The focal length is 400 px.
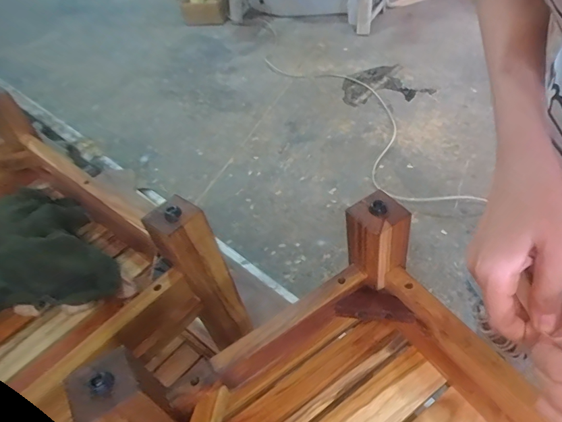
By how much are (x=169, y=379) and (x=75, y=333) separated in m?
0.318

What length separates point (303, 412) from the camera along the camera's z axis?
1.211ft

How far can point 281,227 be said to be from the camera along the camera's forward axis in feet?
5.108

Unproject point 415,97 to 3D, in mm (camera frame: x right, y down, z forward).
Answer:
(735, -618, 2130)

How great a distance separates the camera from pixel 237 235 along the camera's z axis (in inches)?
61.60

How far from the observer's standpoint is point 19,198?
23.11 inches

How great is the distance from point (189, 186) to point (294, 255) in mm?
643

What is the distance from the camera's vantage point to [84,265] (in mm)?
513

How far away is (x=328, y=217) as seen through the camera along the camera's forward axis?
1.528 m

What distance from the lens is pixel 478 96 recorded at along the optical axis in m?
1.966

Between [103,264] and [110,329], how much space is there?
135 millimetres

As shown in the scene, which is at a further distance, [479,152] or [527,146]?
[479,152]

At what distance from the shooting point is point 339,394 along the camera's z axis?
37.4cm

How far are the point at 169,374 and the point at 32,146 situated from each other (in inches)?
17.41

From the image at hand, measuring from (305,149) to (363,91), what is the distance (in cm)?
44.6

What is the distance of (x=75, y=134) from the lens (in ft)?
5.107

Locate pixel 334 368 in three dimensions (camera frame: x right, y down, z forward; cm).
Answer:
(5.4, 15.5, 39.2)

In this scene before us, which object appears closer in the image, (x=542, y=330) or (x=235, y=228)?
(x=542, y=330)

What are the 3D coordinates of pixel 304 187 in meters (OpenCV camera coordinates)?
(0.104, -0.099, 1.676)

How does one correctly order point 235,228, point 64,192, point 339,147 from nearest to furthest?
point 64,192, point 235,228, point 339,147

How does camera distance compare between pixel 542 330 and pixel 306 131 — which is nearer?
pixel 542 330

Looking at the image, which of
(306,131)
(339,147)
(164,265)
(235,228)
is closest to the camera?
(164,265)

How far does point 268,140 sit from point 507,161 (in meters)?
1.817
